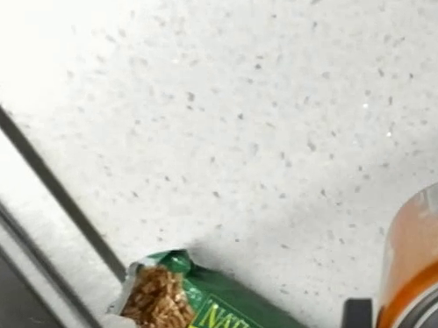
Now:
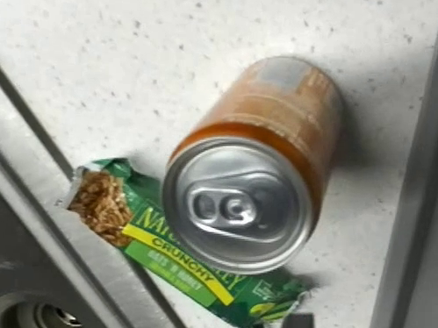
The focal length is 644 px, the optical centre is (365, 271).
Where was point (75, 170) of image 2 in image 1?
[128, 268]
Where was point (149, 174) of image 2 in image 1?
[212, 267]
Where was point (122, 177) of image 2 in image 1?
[181, 272]
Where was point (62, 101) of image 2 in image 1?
[113, 194]
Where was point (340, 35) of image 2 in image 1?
[422, 79]
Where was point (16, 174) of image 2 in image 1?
[64, 282]
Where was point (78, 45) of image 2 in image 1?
[128, 128]
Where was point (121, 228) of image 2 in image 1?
out of view
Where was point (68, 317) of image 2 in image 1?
out of view
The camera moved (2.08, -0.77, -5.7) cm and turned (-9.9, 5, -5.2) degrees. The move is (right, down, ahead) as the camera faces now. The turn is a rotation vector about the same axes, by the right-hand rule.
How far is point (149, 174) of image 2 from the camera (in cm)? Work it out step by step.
Match in image 1: (212, 267)
Lens distortion: small
Corrected for the turn = (212, 267) rotated by (9.9, -5, 5.2) degrees = (154, 136)
Disparity in y = 136 - 174 = -38 px
Pixels from centre = 136 - 271 = -135 px
Depth = (focal length · move down - pixels from centre · move ahead) / disparity = (644 · (-0.77) - (-135) · (-5.7)) / (-38) = (-495.88 - 769.5) / (-38) = -1265.38 / (-38) = 33.3 cm
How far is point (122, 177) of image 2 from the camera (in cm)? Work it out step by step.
Match in image 1: (181, 272)
Lens distortion: small
Corrected for the turn = (181, 272) rotated by (9.9, -5, 5.2) degrees = (121, 138)
Disparity in y = 138 - 177 = -39 px
Pixels from centre = 138 - 271 = -133 px
Depth = (focal length · move down - pixels from centre · move ahead) / disparity = (644 · (-0.77) - (-133) · (-5.7)) / (-39) = (-495.88 - 758.1) / (-39) = -1253.98 / (-39) = 32.2 cm
